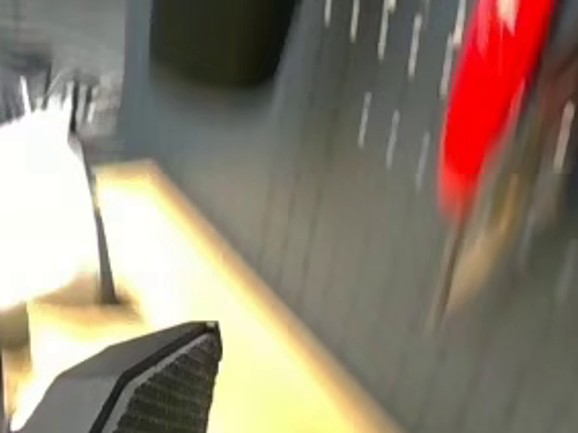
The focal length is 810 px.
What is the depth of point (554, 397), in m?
0.339
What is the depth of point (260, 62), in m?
0.350
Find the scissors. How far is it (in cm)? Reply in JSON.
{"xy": [503, 35], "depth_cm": 26.6}
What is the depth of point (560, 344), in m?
0.329
